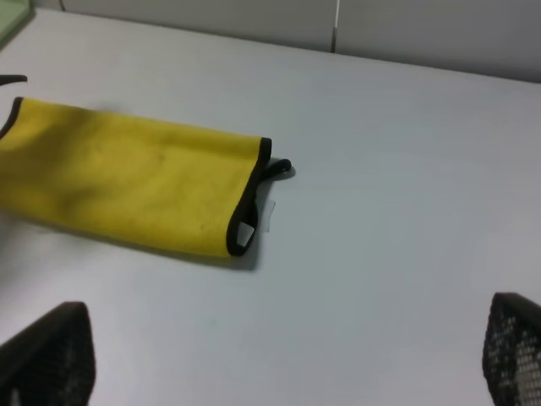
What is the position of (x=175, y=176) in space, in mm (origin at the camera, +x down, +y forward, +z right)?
(-28, 517, -97)

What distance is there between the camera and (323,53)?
2.226 ft

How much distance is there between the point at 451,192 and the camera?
52.3 cm

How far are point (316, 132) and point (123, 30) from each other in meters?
0.330

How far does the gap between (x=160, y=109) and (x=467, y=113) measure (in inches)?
14.12

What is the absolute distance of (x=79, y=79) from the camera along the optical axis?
0.647 meters

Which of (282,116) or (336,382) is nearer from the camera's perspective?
(336,382)

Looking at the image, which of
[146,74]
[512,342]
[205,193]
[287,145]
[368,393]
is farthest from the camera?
[146,74]

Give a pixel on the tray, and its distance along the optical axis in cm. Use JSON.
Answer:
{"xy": [13, 13], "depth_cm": 73.1}

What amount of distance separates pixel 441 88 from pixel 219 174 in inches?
11.94

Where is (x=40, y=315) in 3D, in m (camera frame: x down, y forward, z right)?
(0.095, 0.440, -0.196)

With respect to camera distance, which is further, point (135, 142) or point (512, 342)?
point (135, 142)

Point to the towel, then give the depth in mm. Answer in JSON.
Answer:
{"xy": [135, 187], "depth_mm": 508}

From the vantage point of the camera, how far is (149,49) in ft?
2.258

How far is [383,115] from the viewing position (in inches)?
23.59

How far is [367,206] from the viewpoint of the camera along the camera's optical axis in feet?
1.679

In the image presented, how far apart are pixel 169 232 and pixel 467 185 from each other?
11.90 inches

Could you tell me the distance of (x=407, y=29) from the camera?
0.627 metres

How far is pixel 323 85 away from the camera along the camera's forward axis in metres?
0.637
